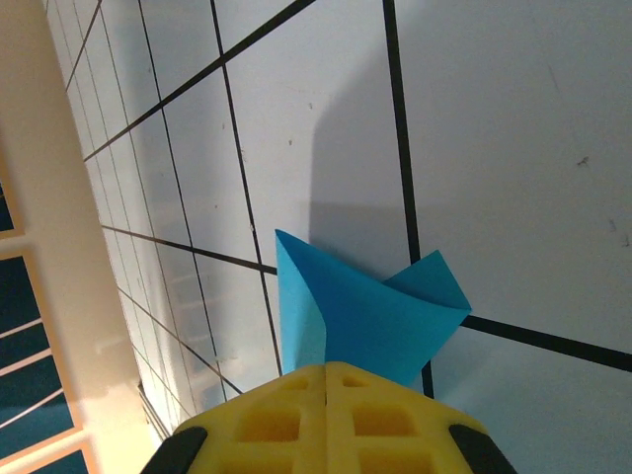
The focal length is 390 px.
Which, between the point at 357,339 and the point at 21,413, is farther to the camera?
the point at 21,413

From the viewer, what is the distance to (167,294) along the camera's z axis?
0.371 m

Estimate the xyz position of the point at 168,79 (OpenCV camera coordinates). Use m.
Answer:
(-0.090, -0.099, 0.238)

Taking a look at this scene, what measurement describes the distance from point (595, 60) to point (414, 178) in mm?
48

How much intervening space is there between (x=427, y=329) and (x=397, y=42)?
0.261 ft

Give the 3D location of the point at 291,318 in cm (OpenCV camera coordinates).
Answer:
(-0.9, 2.8, 14.3)

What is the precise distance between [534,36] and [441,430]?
0.251ft

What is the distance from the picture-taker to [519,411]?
0.329ft

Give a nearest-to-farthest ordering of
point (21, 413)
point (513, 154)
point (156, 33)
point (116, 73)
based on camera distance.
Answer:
point (513, 154)
point (156, 33)
point (116, 73)
point (21, 413)

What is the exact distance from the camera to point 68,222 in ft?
2.056

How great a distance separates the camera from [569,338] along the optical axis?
8.6 cm

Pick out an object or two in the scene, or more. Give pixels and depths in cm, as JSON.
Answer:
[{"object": "paper", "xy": [375, 316], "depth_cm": 12.0}]

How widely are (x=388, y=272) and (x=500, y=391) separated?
4.6 centimetres

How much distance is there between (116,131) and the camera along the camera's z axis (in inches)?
14.91

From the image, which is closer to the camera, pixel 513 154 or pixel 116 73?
pixel 513 154

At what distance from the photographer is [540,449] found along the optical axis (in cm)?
9.8

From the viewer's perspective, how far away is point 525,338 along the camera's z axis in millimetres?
94

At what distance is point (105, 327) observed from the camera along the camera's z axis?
670mm
